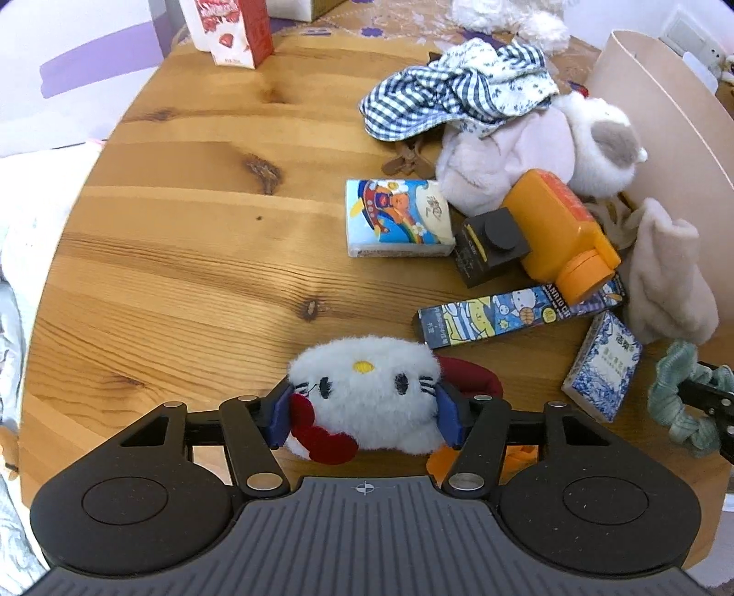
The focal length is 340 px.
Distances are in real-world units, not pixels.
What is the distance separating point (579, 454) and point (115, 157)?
0.384 m

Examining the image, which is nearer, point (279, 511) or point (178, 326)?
point (279, 511)

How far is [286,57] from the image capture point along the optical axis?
278 millimetres

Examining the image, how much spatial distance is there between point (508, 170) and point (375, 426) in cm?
17.7

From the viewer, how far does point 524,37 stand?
0.966ft

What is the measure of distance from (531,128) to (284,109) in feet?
0.651

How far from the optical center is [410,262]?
0.725 feet

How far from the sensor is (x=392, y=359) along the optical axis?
0.134 meters

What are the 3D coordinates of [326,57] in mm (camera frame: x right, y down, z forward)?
(-40, -246, 278)

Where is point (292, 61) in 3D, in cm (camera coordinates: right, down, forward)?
(-7.3, -24.2, 27.6)

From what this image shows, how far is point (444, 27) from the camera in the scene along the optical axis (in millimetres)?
306

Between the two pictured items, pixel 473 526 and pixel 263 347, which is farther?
pixel 263 347

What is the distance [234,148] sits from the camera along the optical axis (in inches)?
9.59

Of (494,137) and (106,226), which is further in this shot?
(106,226)

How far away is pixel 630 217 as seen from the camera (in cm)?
20.5

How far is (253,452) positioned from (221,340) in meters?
0.145

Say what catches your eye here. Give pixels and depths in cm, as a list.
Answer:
- blue cartoon tissue packet (396, 217): 20.8 cm
- pale plush animal (550, 146): 19.3 cm
- red bow (327, 444): 12.2 cm
- long cartoon-printed box (518, 314): 19.2 cm
- small dark block (493, 245): 18.4 cm
- orange plastic bottle (557, 229): 17.5 cm

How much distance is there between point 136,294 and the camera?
20.8cm
